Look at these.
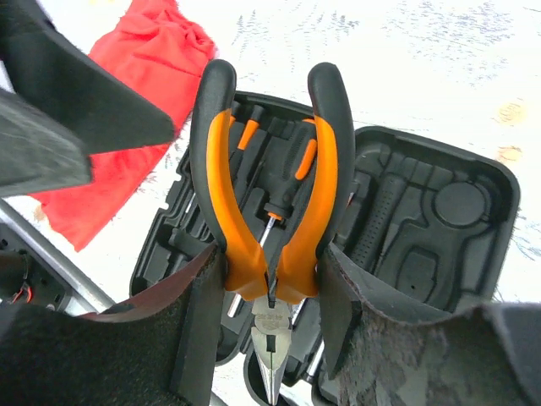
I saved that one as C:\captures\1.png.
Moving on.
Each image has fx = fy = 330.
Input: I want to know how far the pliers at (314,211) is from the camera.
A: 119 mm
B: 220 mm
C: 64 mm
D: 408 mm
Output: A: 119 mm
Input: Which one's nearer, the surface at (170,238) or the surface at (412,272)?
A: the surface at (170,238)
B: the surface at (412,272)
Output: B: the surface at (412,272)
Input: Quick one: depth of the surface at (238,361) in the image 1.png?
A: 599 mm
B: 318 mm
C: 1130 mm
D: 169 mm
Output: B: 318 mm
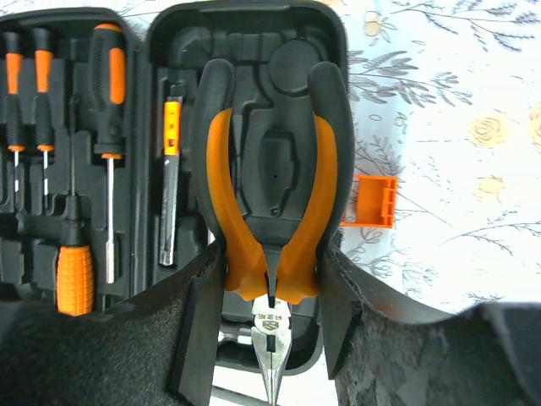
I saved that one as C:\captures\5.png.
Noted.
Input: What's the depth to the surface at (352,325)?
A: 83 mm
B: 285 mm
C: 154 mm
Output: A: 83 mm
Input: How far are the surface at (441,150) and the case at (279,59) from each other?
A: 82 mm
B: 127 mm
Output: B: 127 mm
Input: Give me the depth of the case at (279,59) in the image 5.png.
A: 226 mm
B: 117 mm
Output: A: 226 mm
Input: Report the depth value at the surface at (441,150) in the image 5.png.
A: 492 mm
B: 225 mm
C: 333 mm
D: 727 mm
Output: B: 225 mm
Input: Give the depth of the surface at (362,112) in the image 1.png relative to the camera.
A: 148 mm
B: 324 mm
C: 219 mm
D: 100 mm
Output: B: 324 mm
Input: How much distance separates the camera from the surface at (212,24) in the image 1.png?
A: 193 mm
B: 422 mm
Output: B: 422 mm
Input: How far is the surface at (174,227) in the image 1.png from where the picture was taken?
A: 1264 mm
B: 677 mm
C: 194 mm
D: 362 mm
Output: D: 362 mm
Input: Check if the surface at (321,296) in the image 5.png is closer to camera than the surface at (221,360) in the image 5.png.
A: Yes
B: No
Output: A: Yes
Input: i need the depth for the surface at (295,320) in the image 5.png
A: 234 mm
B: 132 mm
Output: A: 234 mm
